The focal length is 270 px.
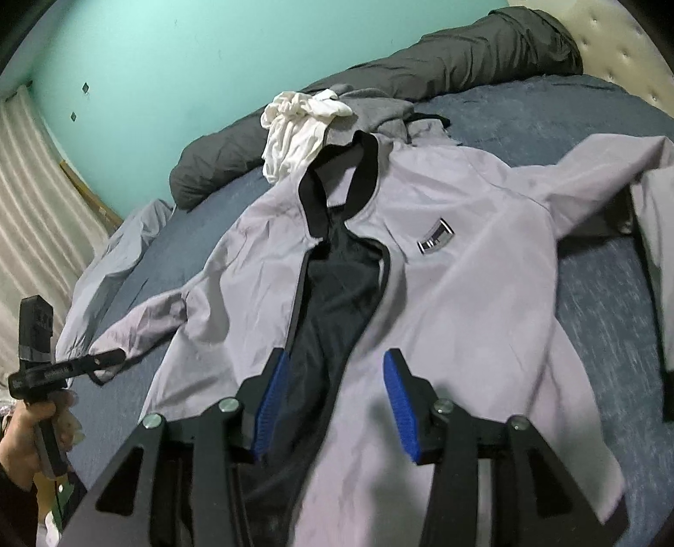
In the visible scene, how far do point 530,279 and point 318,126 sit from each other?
1.485ft

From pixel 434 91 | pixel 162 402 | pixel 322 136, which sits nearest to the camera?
pixel 162 402

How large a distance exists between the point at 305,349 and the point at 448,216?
0.672 feet

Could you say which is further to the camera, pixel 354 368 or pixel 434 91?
pixel 434 91

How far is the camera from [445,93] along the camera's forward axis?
2.145 feet

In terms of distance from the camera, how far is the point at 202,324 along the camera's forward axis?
331 millimetres

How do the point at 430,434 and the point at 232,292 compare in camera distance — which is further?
the point at 232,292

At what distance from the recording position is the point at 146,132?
1.070 meters

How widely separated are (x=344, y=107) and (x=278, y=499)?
56.6 cm

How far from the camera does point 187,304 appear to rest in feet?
1.137

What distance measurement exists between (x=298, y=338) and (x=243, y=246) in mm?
236

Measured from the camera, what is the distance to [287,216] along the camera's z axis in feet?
1.475

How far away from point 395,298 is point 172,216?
141.1 centimetres

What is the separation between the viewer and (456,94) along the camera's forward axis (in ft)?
2.068

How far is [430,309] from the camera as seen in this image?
0.188 metres

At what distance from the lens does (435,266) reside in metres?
0.237

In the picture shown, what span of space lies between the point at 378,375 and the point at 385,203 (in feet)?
0.770

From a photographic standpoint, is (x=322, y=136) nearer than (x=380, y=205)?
No

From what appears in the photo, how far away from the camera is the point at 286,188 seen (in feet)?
1.455

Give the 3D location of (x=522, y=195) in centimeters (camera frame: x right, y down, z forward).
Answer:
(17.0, -7.4, 19.1)

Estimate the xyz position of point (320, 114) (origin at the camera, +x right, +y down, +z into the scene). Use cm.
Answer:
(-3.0, -30.1, 43.5)

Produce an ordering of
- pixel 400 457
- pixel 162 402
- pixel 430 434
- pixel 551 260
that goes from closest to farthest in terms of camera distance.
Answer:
pixel 430 434
pixel 400 457
pixel 551 260
pixel 162 402

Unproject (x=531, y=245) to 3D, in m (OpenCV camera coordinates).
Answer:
(0.154, -0.024, 0.168)
